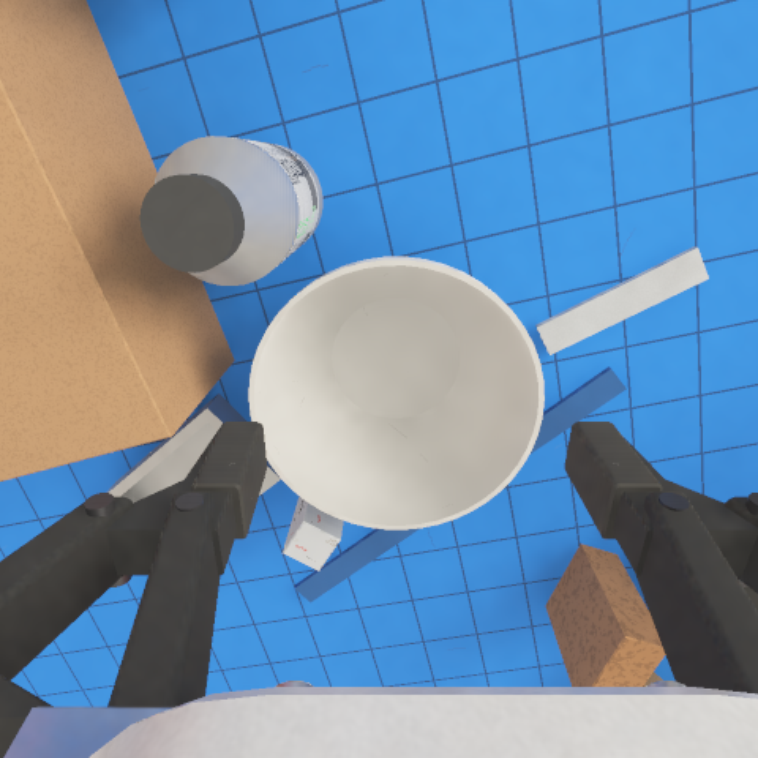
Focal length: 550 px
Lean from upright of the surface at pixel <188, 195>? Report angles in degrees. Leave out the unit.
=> 90
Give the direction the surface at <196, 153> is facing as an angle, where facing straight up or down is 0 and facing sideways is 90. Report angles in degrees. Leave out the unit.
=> 60
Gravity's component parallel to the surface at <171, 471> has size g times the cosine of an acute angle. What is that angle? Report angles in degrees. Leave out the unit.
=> 90
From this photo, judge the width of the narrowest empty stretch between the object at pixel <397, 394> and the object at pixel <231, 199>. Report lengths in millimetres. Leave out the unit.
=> 14
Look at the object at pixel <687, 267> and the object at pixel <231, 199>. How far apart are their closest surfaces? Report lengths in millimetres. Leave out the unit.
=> 131
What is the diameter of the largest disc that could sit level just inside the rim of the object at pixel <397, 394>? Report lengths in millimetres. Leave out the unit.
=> 130
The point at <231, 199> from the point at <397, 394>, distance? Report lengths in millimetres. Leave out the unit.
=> 167
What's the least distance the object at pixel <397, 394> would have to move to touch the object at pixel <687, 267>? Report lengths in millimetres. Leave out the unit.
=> 33
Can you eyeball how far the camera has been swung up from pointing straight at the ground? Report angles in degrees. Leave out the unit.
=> 22
